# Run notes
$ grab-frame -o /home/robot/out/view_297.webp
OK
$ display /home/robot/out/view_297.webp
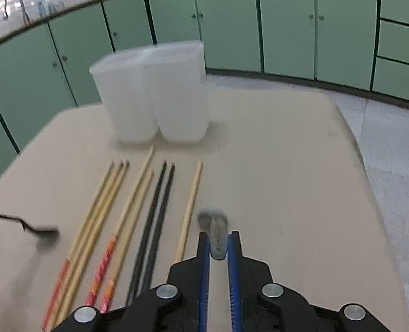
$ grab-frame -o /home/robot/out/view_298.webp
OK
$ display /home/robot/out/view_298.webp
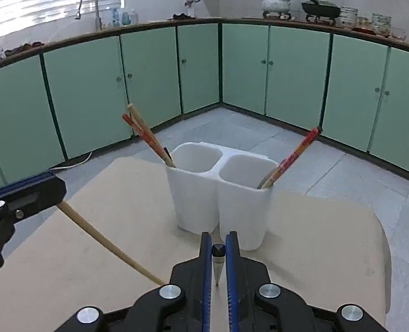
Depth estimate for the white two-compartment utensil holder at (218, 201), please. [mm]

352

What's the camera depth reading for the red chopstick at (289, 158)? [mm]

264

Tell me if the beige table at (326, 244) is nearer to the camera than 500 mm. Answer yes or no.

yes

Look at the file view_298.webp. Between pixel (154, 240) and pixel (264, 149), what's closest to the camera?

pixel (154, 240)

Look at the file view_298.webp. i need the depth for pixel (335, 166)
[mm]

1455

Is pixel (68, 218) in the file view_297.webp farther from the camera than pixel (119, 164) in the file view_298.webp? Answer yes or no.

no

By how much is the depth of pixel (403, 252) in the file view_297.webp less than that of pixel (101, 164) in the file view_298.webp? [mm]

923

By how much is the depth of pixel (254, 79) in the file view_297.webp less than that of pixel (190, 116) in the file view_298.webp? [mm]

365

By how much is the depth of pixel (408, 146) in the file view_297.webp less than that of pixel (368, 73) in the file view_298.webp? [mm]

241

